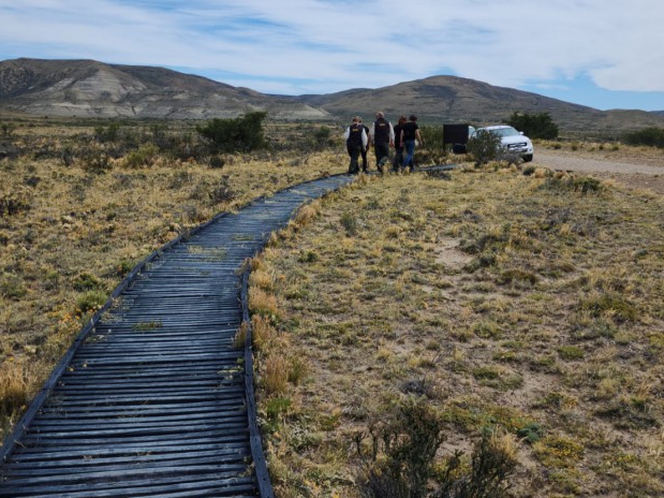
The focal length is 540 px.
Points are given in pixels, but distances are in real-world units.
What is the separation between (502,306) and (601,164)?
19200 millimetres

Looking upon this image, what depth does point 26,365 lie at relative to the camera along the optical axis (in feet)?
21.2

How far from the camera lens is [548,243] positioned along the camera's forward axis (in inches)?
446

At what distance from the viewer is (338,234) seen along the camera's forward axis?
12445 mm

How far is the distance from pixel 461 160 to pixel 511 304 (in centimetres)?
1798

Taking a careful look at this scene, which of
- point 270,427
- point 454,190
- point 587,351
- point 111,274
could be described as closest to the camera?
point 270,427

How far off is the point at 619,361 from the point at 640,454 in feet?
6.24

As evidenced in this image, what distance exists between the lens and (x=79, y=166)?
2352cm

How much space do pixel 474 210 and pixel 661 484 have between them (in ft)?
34.6

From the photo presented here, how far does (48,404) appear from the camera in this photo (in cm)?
528

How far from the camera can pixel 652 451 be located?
4.75m

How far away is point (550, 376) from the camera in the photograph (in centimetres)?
621

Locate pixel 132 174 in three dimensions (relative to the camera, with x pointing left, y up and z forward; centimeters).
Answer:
(783, 293, 2155)

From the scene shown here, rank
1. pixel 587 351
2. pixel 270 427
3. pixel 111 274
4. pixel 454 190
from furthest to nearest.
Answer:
pixel 454 190, pixel 111 274, pixel 587 351, pixel 270 427

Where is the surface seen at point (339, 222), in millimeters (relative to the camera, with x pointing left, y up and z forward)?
(-189, 653, 13515)

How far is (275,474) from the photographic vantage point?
4.34 meters

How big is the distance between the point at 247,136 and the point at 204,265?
2262cm

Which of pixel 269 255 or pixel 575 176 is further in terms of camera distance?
pixel 575 176

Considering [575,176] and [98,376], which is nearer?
[98,376]

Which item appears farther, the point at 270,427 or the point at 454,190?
the point at 454,190

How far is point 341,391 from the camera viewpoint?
5.91 meters

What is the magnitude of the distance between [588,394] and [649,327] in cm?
223

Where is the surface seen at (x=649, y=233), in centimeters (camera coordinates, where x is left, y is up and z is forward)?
(-694, 34, 1175)
